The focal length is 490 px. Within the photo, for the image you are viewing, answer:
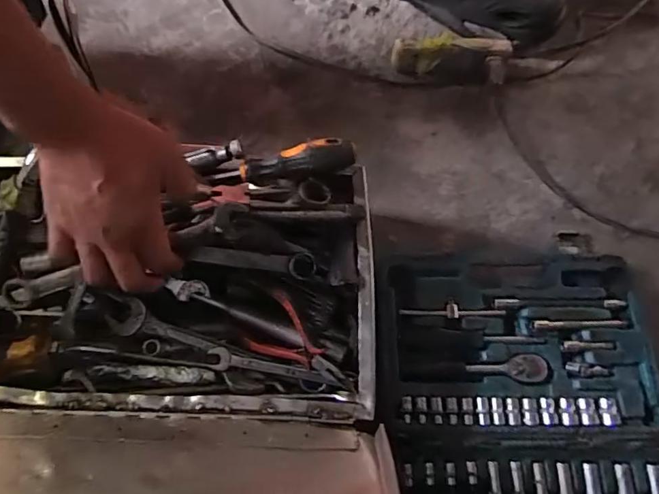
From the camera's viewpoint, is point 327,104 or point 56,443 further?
point 327,104

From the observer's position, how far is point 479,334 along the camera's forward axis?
50.6cm

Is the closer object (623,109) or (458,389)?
(458,389)

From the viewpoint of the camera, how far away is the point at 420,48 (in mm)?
614

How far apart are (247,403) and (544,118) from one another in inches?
20.35

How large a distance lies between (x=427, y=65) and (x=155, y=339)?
464 millimetres

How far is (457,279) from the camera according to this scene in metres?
0.515

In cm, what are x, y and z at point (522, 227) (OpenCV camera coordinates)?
(22.5, -2.3, 58.9)

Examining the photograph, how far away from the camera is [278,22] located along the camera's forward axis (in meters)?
0.668

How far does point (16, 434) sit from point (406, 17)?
678mm

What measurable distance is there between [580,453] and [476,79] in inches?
17.91

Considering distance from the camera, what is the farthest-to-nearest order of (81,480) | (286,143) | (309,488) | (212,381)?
(286,143)
(212,381)
(309,488)
(81,480)

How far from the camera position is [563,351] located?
20.26 inches

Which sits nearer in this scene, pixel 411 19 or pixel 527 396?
pixel 527 396

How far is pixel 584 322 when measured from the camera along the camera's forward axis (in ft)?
1.733

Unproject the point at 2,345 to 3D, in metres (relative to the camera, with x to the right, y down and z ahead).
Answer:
(-0.292, 0.088, 0.417)

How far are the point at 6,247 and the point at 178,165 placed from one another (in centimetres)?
16.9

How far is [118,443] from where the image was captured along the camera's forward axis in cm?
36.1

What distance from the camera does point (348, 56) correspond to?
65.8 cm

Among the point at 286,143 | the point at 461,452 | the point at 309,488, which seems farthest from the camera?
the point at 286,143

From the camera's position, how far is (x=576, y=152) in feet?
2.059

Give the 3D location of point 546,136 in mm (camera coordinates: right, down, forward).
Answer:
(276, -142, 645)

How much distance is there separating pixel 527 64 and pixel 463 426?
1.540 ft
